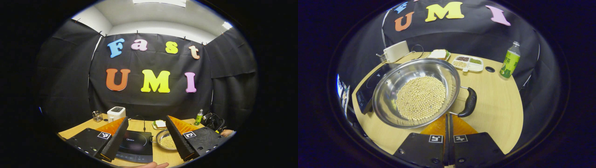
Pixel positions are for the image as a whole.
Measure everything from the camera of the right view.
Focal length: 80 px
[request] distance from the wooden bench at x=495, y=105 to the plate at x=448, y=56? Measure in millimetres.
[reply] Roughly 388 millimetres
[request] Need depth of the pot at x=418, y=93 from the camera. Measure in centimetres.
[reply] Roughly 21.4 centimetres
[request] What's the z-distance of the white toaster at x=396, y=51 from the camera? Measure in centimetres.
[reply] Roughly 43.6 centimetres
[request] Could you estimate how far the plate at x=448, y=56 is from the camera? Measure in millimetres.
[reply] Roughly 429 millimetres
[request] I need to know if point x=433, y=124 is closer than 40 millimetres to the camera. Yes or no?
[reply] No
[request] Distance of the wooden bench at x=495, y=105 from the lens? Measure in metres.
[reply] Roughly 0.192 metres
